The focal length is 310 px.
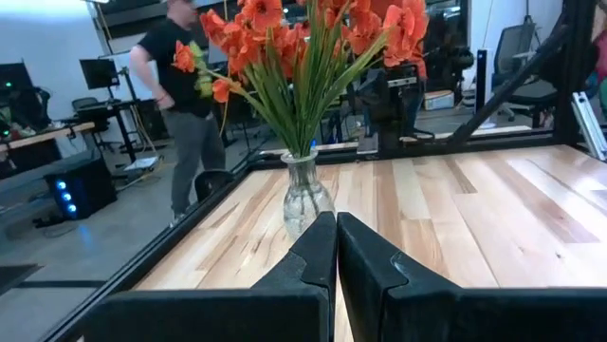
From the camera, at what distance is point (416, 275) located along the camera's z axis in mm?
63

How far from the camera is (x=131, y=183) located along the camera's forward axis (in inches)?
152.36

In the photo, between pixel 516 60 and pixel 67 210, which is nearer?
pixel 67 210

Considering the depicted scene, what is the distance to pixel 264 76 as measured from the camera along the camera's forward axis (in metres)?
0.338

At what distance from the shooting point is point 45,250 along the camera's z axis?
2517mm

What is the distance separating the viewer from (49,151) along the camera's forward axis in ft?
9.869

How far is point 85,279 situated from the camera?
2020 mm

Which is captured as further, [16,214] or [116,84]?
[116,84]

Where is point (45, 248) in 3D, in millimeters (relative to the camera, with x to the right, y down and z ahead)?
(-2182, 621, 2536)

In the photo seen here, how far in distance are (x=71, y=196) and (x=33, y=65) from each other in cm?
207.3

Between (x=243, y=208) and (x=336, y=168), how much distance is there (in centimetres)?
25.1

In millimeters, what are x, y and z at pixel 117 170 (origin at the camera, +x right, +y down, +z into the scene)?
(-2442, -43, 3934)

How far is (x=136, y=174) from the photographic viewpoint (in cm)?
391.7

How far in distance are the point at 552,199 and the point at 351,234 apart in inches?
20.34

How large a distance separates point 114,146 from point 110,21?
1.990 meters

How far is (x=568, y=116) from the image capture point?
0.634 meters
